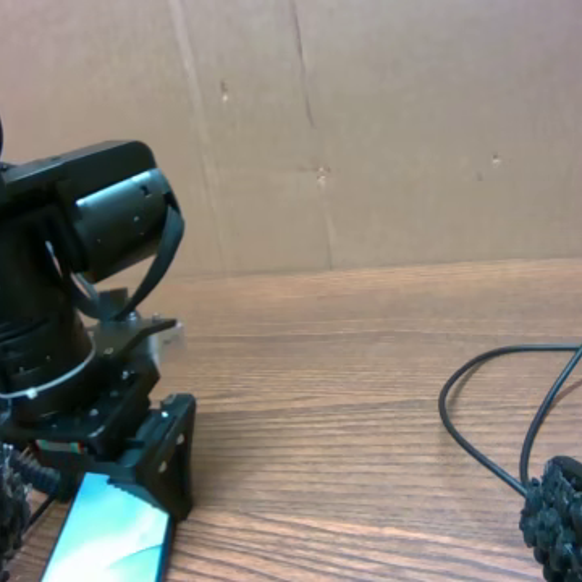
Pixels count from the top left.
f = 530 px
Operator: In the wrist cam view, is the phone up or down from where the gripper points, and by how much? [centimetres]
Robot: Nudge it 18.3 cm down.
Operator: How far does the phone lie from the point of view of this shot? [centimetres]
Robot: It's roughly 29.4 cm from the lens.
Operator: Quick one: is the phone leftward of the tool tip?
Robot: yes
